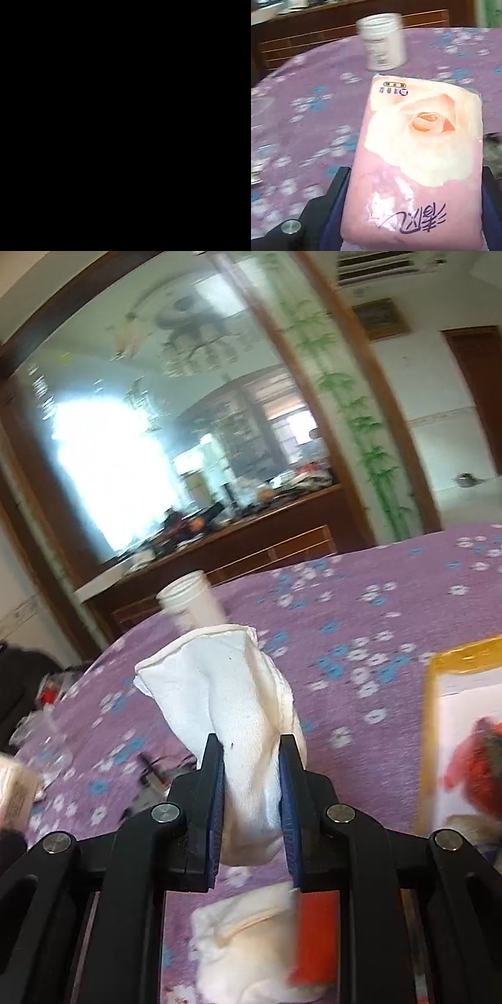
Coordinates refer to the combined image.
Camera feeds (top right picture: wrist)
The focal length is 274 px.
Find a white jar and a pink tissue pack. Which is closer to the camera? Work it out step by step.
White jar: pixel (381, 46), depth ≈ 54.9 cm
Pink tissue pack: pixel (420, 158), depth ≈ 10.4 cm
Comparison: 10.4 < 54.9
Closer: pink tissue pack
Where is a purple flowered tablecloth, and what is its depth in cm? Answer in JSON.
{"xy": [307, 113], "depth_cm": 45.5}
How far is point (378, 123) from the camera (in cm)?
11.2
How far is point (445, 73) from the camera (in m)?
0.526
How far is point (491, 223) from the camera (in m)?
0.088
